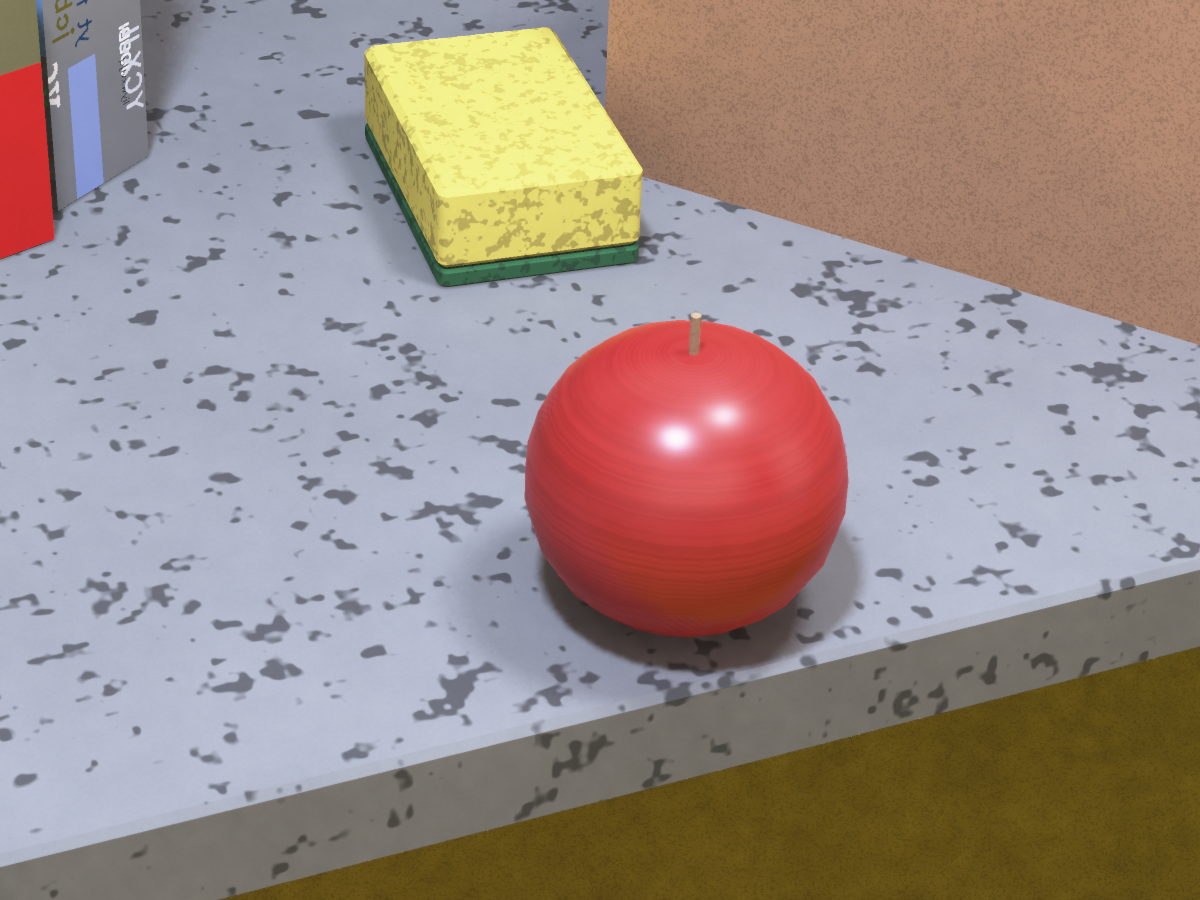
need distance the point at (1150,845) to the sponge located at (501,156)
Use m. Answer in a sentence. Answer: That's roughly 1.007 m.
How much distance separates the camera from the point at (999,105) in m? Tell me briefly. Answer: Close to 0.846 m.
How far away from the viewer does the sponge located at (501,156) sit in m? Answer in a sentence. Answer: I'd say 0.862 m.
